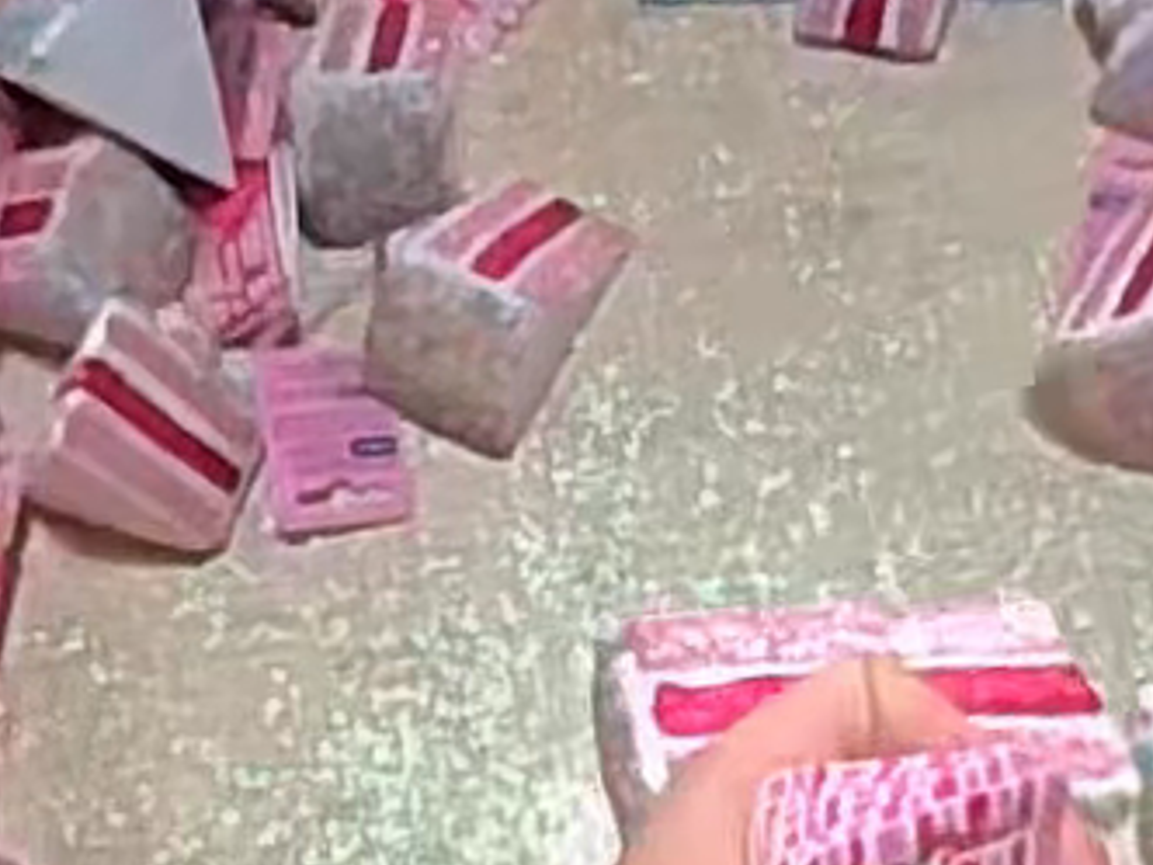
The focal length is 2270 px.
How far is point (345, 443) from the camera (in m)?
0.708
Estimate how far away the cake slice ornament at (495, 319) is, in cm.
69.6
